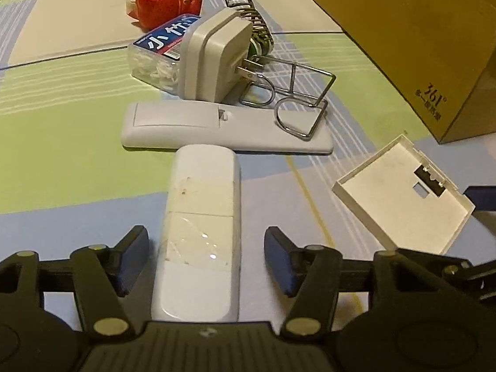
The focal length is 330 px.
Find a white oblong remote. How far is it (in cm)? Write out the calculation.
Position in the image: (202, 221)
Opposite edges: (162, 232), (239, 234)
Size in the image = √((239 - 162)² + (234 - 232)²) = 77 px
Physical size ≈ 3.9 cm
Depth = focal length × physical size / size in the image = 330 × 3.9 / 77 = 16.7 cm
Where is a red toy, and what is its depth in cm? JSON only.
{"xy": [163, 4], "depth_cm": 29.0}
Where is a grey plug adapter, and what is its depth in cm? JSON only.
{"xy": [216, 59], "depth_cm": 20.7}
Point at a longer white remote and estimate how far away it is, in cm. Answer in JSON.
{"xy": [224, 131], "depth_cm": 21.2}
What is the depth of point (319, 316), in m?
0.064
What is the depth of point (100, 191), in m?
0.192
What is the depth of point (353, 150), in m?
0.228
